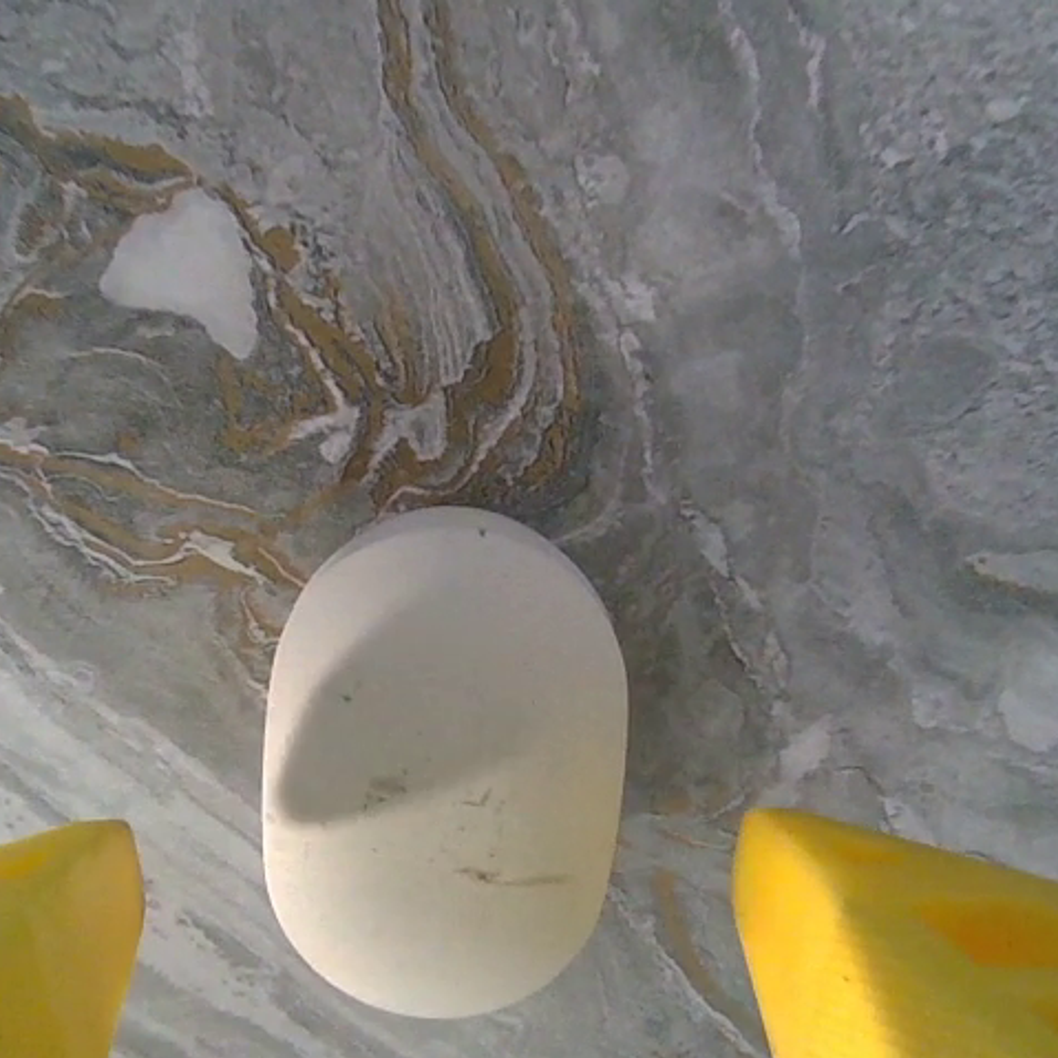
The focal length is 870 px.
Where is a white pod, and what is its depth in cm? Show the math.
Position in the image: (449, 718)
Endpoints: (266, 749), (620, 776)
Apparent size = sqrt((620 - 266)^2 + (776 - 749)^2) = 355 px
Real size ≈ 4.2 cm
Depth = focal length * real size / apparent size = 870 * 4.2 / 355 = 10.3 cm
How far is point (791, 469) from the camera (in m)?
0.112
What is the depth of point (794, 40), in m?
0.103
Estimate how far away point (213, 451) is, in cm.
11.5
